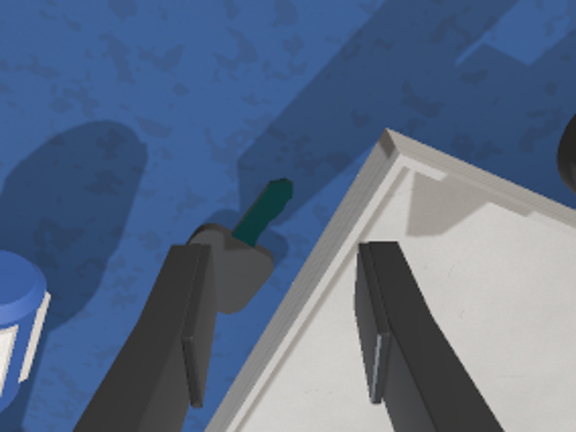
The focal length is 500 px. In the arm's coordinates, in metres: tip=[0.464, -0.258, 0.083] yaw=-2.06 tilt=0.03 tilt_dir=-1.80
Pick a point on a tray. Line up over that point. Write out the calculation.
Tray: at (534, 345)
Going straight down, the gripper lands at: (283, 244)
Error right in the image ~ 0.081 m
Error up in the image ~ -0.041 m
Image right, in the arm's axes = (cos(yaw), sin(yaw)) = (cos(-2.06), sin(-2.06)) = (-0.470, -0.883)
Image up, in the arm's axes = (-sin(yaw), cos(yaw)) = (0.883, -0.470)
Move = error right * image right + error up * image up = 0.081 * (-0.470, -0.883) + (-0.041) * (0.883, -0.470) = (-0.074, -0.052) m
Target = tip + move = (0.464, -0.258) + (-0.074, -0.052) = (0.390, -0.310) m
Length of the move = sqrt((-0.074)**2 + (-0.052)**2) = 0.090 m
Lined up before the move (within 0.02 m)? 0.090 >= 0.02, so no
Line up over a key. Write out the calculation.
Key: at (242, 250)
Going straight down, the gripper lands at: (283, 244)
Error right in the image ~ -0.011 m
Error up in the image ~ 0.001 m
Image right, in the arm's axes = (cos(yaw), sin(yaw)) = (cos(-2.06), sin(-2.06)) = (-0.470, -0.883)
Image up, in the arm's axes = (-sin(yaw), cos(yaw)) = (0.883, -0.470)
Move = error right * image right + error up * image up = -0.011 * (-0.470, -0.883) + 0.001 * (0.883, -0.470) = (0.006, 0.009) m
Target = tip + move = (0.464, -0.258) + (0.006, 0.009) = (0.470, -0.249) m
Length of the move = sqrt(0.006**2 + 0.009**2) = 0.011 m
Lined up before the move (within 0.02 m)? 0.011 < 0.02, so yes
